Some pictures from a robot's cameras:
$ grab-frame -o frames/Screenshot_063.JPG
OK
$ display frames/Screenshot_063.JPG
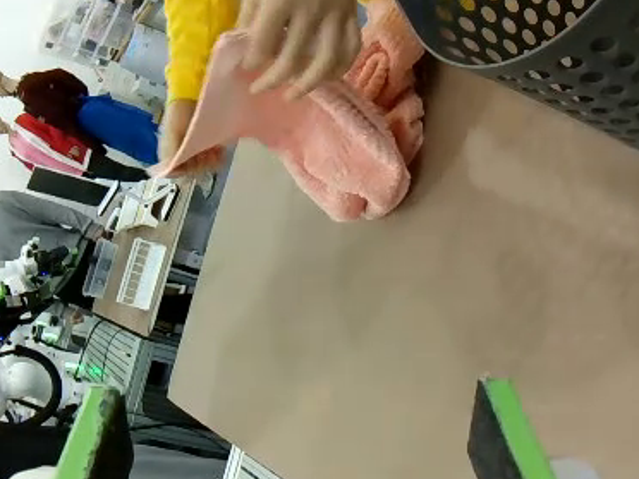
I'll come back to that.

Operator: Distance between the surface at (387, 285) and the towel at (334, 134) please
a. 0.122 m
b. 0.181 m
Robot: b
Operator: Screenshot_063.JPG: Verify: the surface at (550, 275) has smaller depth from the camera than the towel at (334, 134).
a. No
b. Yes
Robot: b
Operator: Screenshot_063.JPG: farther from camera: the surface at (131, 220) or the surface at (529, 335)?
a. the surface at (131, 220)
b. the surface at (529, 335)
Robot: a
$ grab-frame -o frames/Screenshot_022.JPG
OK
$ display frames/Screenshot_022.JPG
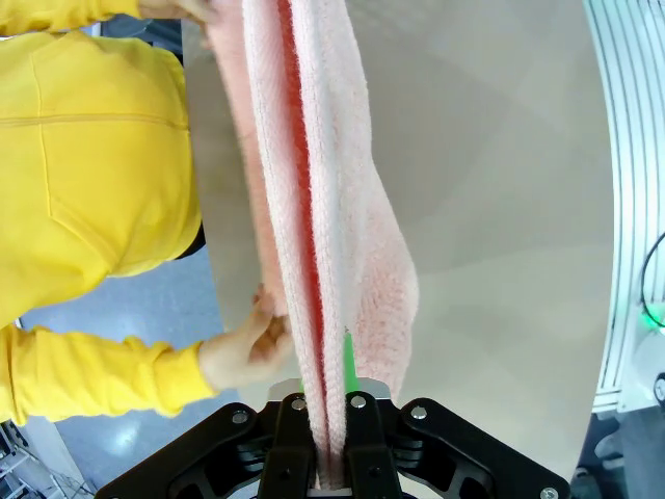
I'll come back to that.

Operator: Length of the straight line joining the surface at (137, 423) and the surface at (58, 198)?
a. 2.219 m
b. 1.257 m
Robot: a
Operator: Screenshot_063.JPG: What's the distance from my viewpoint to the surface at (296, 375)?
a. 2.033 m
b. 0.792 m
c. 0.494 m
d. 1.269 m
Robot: b
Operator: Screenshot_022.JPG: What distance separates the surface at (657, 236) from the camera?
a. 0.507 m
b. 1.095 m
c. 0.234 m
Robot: a
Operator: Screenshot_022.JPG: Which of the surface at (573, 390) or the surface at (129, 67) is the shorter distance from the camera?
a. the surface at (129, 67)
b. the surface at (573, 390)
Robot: a
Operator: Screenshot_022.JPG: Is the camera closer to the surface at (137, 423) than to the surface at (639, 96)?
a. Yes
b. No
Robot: b
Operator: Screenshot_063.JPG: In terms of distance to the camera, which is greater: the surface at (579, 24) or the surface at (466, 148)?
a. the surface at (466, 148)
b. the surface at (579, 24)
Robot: a
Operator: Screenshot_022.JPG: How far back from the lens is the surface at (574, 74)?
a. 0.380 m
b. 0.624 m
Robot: a
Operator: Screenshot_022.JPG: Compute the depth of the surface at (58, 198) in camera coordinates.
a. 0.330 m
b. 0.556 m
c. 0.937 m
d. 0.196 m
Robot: a
